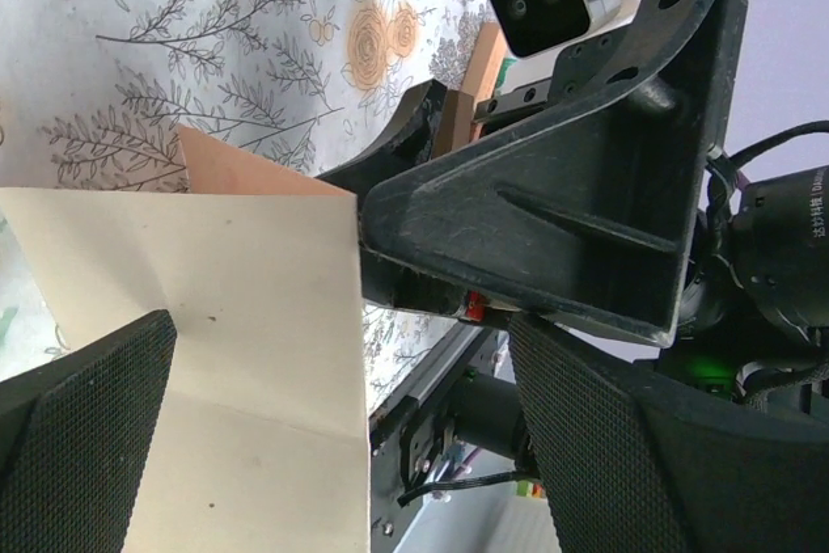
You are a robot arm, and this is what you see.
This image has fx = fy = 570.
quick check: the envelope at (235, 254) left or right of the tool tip For alignment with the envelope at (235, 254), the direction of travel is left.
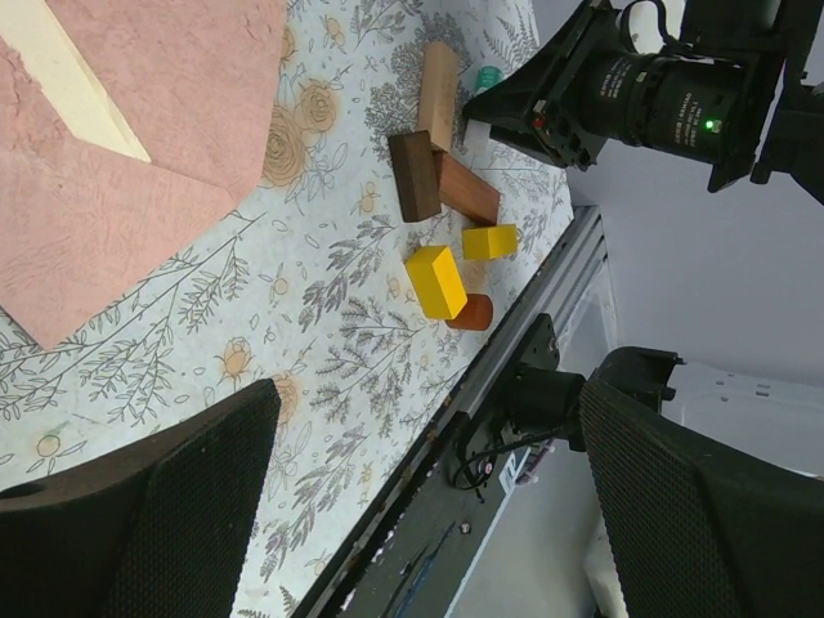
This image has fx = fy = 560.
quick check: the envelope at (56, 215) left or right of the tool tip For alignment with the envelope at (56, 215), the direction of travel is left.
